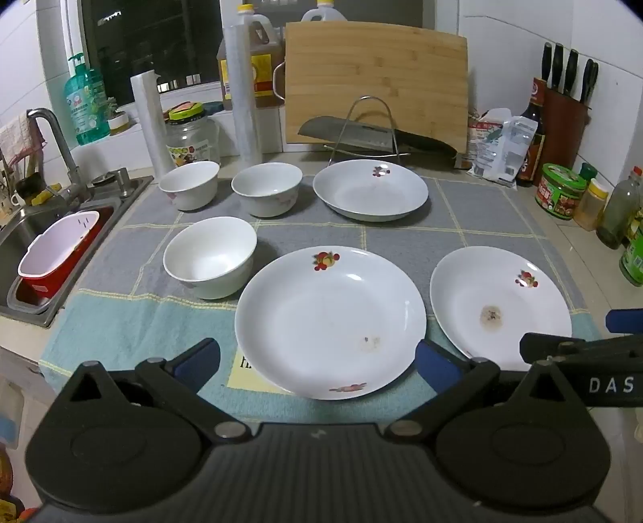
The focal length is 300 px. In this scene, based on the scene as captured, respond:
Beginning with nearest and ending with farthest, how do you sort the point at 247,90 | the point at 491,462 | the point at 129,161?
1. the point at 491,462
2. the point at 247,90
3. the point at 129,161

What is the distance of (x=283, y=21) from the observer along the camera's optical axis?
1.538 feet

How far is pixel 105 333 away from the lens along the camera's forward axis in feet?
0.981

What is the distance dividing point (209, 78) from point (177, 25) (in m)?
0.185

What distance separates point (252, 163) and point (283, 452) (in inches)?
23.93

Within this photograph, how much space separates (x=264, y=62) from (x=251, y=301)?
0.488 m

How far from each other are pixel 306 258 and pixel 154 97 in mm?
494

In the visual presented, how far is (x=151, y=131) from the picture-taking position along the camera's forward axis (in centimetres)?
52.1

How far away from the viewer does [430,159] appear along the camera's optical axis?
1.994 ft

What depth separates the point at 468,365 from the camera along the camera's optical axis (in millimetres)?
95

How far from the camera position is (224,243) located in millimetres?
382

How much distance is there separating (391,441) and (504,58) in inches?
28.55

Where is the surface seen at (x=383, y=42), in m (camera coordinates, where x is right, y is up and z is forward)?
(0.108, 0.402, 0.433)

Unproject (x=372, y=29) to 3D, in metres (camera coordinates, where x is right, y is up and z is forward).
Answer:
(0.089, 0.424, 0.420)

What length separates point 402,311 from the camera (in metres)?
0.296

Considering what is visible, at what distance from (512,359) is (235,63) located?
1.941ft

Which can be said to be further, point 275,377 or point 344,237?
point 344,237

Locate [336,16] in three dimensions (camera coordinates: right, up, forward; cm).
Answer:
(2.5, 49.0, 44.9)

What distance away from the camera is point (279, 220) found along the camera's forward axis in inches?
17.50

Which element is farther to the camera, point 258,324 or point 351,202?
point 351,202

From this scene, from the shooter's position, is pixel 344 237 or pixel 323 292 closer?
pixel 323 292

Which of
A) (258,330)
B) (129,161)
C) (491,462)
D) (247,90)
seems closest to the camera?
(491,462)

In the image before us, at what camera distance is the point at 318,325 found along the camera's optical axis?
0.302 metres
